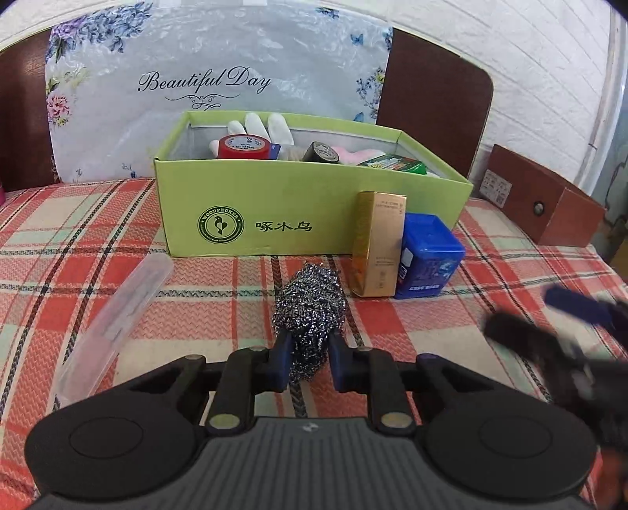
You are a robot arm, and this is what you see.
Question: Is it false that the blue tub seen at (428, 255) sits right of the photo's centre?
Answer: No

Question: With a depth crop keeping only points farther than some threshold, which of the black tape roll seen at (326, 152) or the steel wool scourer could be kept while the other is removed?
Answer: The black tape roll

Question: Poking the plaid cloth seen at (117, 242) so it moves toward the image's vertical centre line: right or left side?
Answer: Left

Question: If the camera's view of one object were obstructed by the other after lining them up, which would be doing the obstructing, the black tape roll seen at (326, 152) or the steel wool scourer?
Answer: The steel wool scourer

